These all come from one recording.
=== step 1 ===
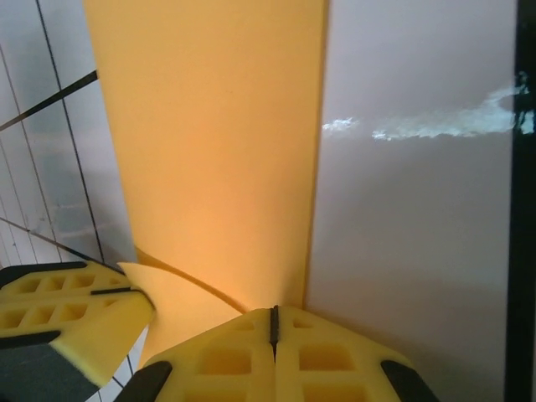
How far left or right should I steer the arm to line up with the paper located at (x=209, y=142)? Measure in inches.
0.8 inches left
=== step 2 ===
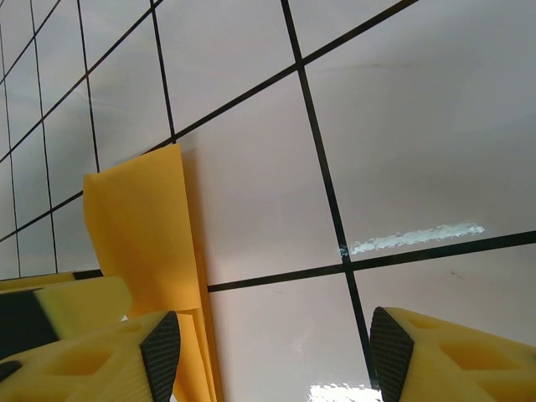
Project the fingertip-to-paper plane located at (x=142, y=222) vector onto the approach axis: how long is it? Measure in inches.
around 4.7 inches
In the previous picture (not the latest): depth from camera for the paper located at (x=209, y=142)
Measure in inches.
around 4.0 inches
